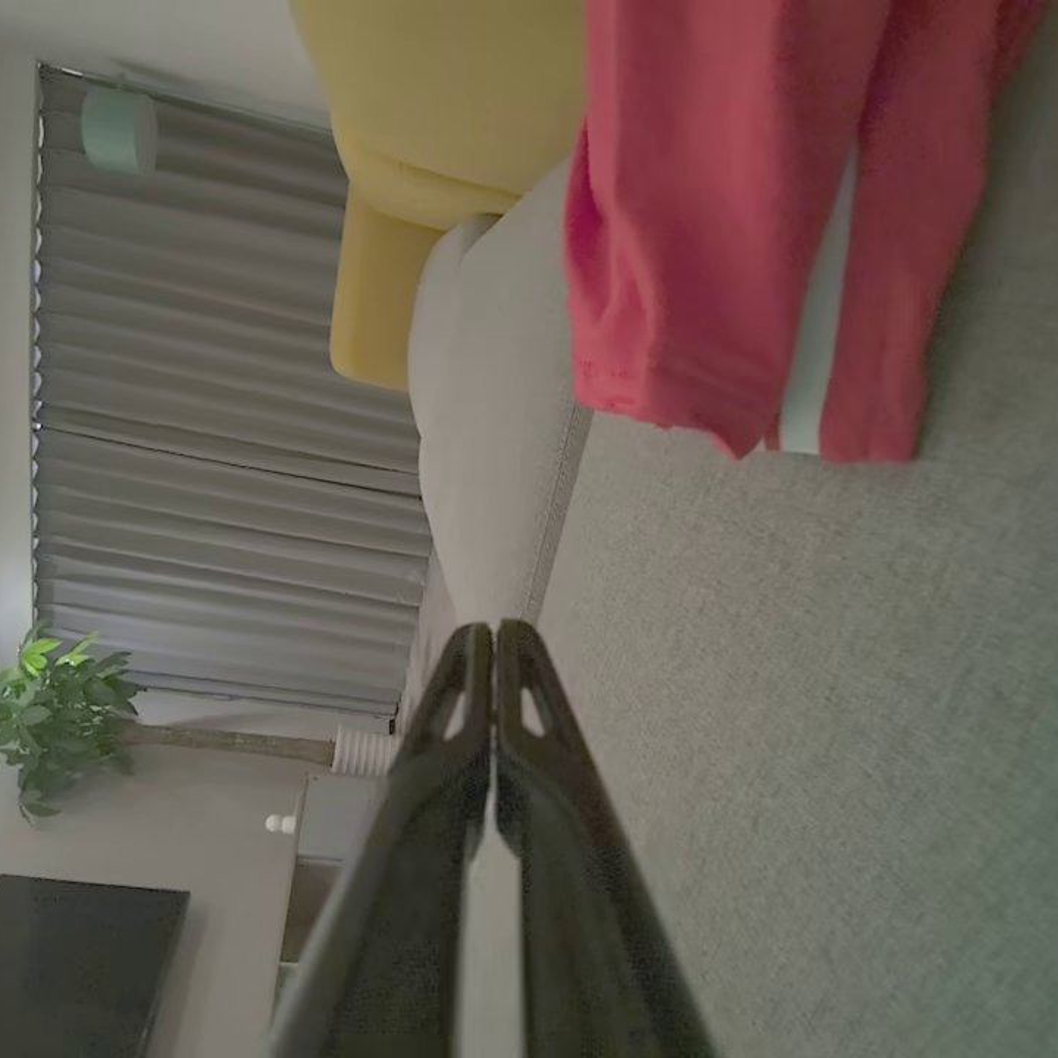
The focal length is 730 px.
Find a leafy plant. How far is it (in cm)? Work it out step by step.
Position in the image: (58, 700)
Edge pixels: (48, 814), (63, 652)
Span in the image = sqrt((63 - 48)**2 + (814 - 652)**2) = 163 px
Physical span ~ 70.3 cm
Depth = focal length * physical span / span in the image = 730 * 70.3 / 163 = 314.8 cm
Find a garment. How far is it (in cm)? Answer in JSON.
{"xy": [789, 97], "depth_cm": 13.7}
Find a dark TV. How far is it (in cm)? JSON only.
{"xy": [52, 979], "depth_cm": 233.3}
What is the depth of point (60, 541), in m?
3.626
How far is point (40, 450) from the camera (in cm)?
344.1
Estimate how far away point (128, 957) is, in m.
2.456
